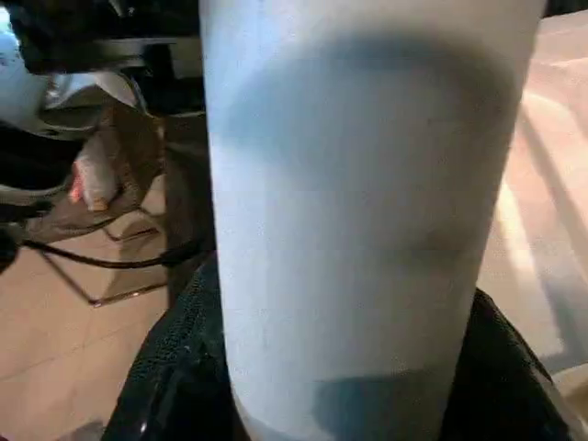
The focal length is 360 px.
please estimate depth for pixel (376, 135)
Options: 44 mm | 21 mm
44 mm
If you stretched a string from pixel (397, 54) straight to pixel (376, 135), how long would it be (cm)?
0.9 cm.
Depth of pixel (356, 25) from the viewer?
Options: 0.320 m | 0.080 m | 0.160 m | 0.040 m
0.040 m
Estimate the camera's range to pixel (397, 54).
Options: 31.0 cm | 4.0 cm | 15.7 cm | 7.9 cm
4.0 cm
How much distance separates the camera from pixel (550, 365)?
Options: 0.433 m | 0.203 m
0.203 m
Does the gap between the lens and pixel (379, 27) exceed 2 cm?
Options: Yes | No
Yes
